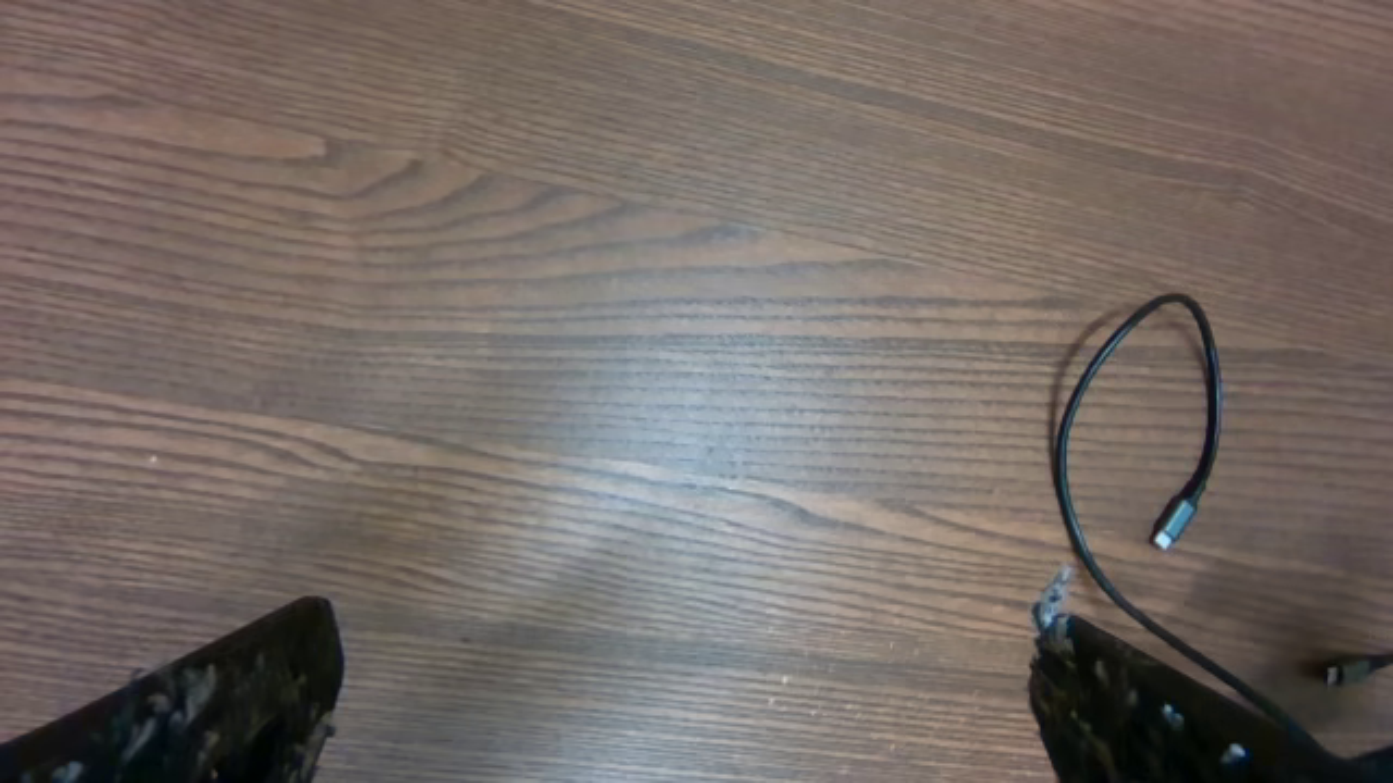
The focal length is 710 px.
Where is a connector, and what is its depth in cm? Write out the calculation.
Pixel: (1178, 514)
Edges: (1156, 547), (1189, 498)
Span in pixels = √((1189 - 1156)² + (547 - 498)²) = 59 px
True span ≈ 3.1 cm
Depth = focal length × true span / span in pixels = 710 × 3.1 / 59 = 37.3 cm
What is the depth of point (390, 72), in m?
0.32
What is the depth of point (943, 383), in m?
0.35
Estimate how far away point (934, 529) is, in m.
0.34
